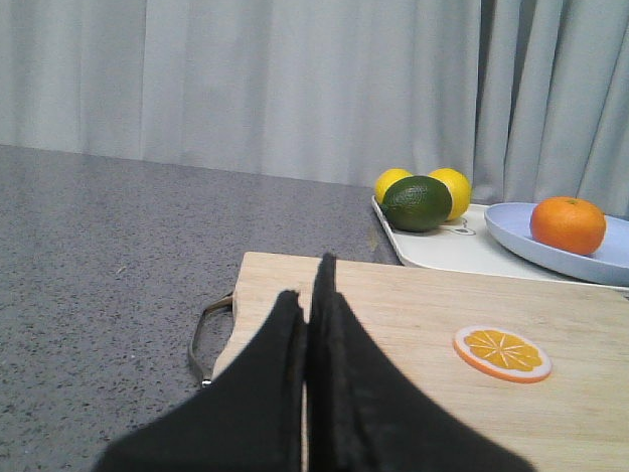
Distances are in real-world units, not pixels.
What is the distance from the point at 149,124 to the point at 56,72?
14.1 cm

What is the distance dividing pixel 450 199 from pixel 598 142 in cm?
37.7

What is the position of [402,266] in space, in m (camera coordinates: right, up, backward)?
(0.077, -0.026, -0.435)

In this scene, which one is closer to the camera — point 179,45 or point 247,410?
point 247,410

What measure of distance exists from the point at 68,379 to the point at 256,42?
56.4 centimetres

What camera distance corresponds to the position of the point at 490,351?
0.309m

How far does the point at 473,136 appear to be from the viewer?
75.8 cm

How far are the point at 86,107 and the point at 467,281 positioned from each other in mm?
594

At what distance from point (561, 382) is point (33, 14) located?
758 millimetres

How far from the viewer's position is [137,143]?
0.742 metres

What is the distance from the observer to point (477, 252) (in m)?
0.540

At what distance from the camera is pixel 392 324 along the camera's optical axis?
0.332 meters

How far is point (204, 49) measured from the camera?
0.699 metres

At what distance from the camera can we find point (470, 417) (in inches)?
9.98

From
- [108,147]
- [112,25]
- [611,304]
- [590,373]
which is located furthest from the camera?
[108,147]

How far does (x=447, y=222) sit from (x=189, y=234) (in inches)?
13.13

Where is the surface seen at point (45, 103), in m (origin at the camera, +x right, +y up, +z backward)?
(-0.389, 0.193, -0.714)

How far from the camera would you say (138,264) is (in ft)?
1.342

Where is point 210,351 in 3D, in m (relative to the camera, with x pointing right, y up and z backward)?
(-0.063, -0.070, -0.303)

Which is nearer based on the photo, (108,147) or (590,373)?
(590,373)

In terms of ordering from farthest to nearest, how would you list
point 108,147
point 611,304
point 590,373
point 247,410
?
point 108,147 → point 611,304 → point 590,373 → point 247,410

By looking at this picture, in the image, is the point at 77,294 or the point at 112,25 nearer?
the point at 77,294

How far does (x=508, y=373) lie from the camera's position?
0.943ft
